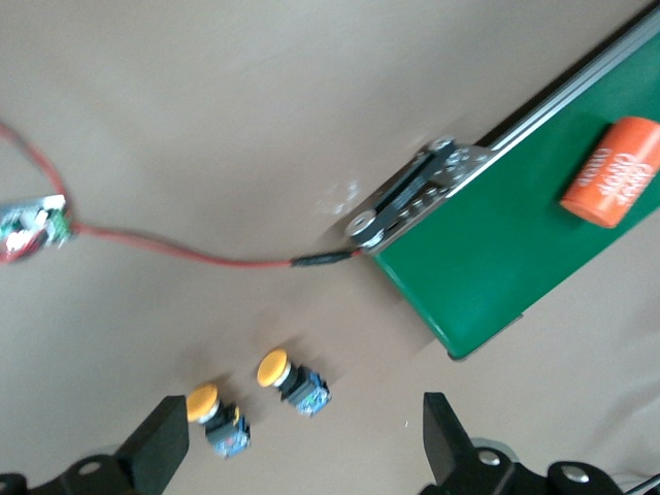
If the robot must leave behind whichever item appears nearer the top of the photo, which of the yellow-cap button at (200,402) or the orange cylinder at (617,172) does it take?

the yellow-cap button

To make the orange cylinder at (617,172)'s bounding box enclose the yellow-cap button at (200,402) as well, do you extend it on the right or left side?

left

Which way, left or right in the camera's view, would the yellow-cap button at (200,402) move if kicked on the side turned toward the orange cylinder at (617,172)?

left

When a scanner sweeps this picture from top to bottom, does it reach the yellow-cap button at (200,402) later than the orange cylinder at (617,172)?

yes

